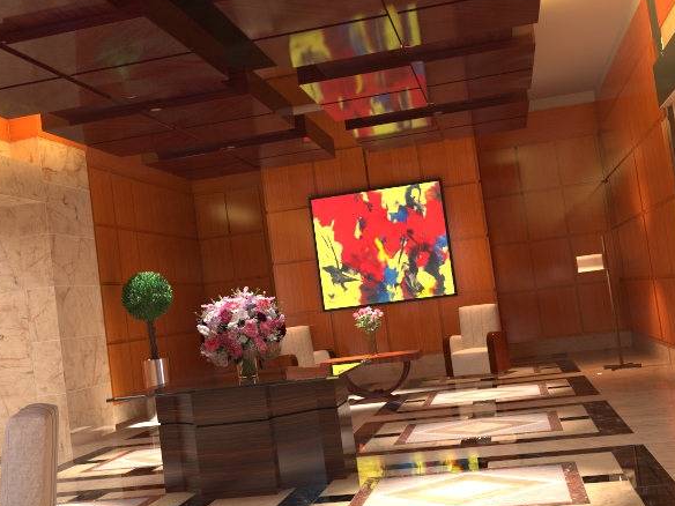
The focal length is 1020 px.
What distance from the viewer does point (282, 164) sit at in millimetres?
14558

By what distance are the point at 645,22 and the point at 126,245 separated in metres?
7.50

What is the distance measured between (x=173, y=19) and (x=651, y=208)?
23.1 ft

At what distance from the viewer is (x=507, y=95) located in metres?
12.1

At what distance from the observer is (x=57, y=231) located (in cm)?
1147

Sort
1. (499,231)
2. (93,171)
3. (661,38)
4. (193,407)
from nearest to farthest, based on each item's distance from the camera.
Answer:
(193,407) → (661,38) → (93,171) → (499,231)

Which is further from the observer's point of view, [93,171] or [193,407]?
[93,171]

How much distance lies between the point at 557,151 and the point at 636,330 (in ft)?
10.8

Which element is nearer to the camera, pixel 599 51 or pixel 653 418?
pixel 653 418

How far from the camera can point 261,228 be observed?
1791 cm

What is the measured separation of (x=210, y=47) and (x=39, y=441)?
5.87 meters

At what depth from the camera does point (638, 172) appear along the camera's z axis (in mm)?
12931

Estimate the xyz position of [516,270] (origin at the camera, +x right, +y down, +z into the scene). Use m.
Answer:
(2.92, 0.29, 17.21)

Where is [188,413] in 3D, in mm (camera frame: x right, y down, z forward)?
(-1038, 1119, 7115)

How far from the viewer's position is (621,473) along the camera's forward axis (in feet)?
20.5

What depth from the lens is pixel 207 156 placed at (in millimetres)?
12961

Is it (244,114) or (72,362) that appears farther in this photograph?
(72,362)

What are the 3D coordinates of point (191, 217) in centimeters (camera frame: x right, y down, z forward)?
(-257, -62, 1784)

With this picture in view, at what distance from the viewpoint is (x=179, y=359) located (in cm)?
1619

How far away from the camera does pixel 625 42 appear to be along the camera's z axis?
12617 millimetres

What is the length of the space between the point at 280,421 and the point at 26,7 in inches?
127

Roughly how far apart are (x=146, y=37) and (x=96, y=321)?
5699 mm

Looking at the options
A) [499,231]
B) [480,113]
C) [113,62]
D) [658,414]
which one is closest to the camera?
[113,62]
